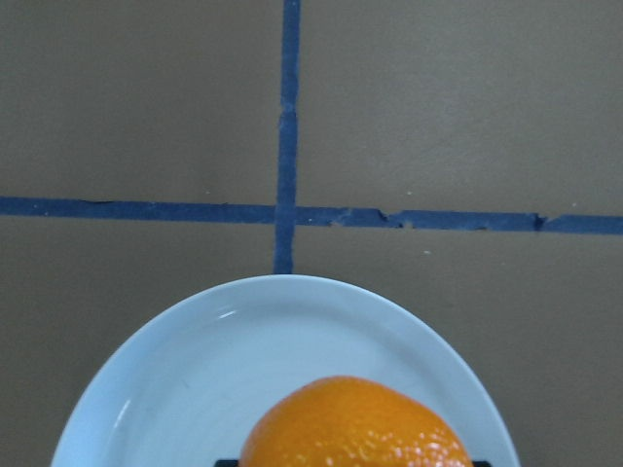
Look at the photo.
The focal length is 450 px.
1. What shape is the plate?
Round.
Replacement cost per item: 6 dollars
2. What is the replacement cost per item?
6 dollars
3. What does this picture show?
A shiny, rounded orange object is over a white plate on a brownish-grey surface with crossing blue lines.
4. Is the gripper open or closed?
It can't be told from this photo, because the gripper's jaws aren't clearly visible.
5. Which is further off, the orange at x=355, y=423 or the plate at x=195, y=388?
the plate
